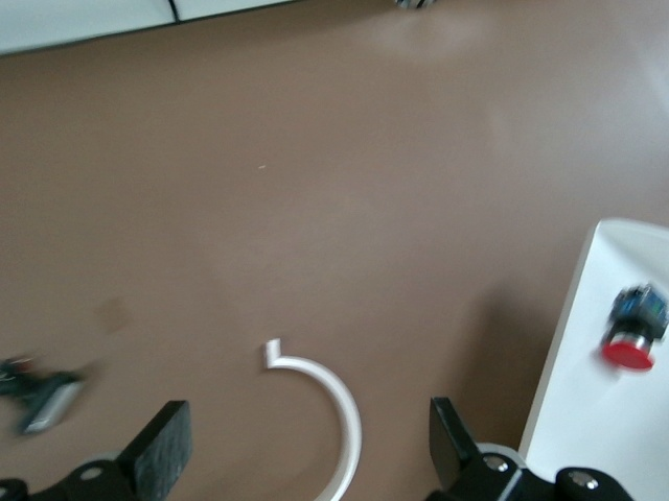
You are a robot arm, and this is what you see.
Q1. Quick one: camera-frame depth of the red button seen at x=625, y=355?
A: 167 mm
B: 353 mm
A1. B

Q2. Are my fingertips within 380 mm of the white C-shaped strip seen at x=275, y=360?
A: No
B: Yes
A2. B

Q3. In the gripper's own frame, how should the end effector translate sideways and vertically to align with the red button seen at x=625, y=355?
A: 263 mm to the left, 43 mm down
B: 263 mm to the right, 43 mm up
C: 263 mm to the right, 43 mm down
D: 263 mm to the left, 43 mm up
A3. C

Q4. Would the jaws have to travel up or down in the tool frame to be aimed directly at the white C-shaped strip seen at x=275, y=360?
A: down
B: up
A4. A

